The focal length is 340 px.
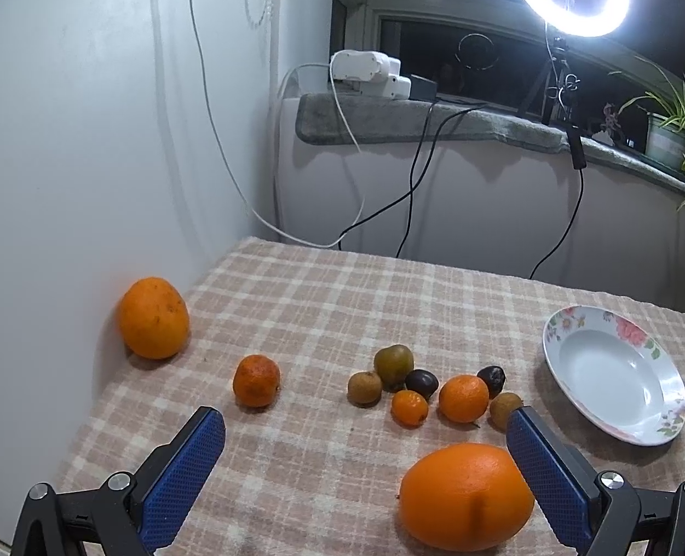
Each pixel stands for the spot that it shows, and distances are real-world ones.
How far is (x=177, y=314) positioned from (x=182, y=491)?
0.227 meters

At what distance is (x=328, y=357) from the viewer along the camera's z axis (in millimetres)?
282

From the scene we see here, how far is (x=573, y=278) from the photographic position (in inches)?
20.80

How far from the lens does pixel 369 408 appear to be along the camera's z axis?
9.35 inches

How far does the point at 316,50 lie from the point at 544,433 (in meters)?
0.759

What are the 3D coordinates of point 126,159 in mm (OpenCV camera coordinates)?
(-193, -110, 242)

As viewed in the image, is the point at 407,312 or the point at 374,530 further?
the point at 407,312

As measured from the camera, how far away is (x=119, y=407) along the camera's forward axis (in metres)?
0.221

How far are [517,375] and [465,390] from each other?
0.085m

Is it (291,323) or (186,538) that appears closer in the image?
(186,538)

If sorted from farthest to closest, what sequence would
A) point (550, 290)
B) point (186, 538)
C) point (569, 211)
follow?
point (569, 211)
point (550, 290)
point (186, 538)

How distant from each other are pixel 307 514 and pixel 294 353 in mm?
144

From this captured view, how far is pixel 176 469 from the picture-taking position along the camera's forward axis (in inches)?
2.80

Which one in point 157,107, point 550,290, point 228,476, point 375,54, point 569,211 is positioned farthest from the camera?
point 569,211

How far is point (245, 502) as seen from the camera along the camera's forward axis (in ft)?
0.556

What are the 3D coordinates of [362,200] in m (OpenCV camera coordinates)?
(0.032, -0.132, 0.560)

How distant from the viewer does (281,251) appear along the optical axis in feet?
1.430

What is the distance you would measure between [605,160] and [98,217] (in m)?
0.664

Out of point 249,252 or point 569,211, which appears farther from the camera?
point 569,211

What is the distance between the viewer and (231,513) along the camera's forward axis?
16.2 centimetres

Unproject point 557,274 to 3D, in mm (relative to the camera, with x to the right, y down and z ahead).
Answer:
(395, -14, 534)

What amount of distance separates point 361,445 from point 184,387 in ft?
0.493

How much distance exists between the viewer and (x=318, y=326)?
316 millimetres
